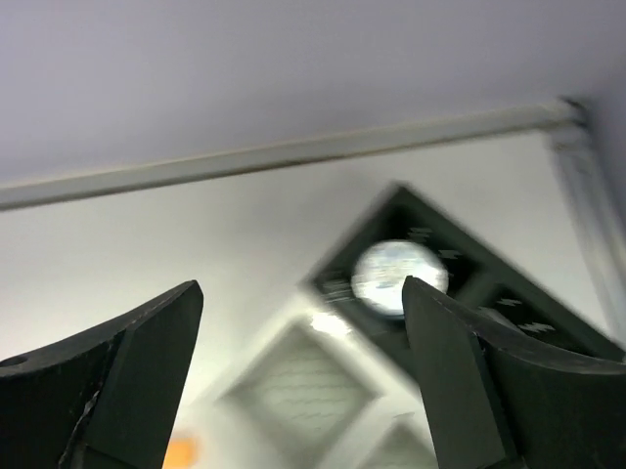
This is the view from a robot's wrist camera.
depth at the spot at pixel (371, 128) - 46.0 cm.
farther item, the spot at pixel (32, 21) vs the spot at pixel (605, 212) - The spot at pixel (605, 212).
the spot at pixel (385, 346) depth from viewpoint - 25.7 cm.
distance camera to the spot at pixel (381, 380) - 25.0 cm.
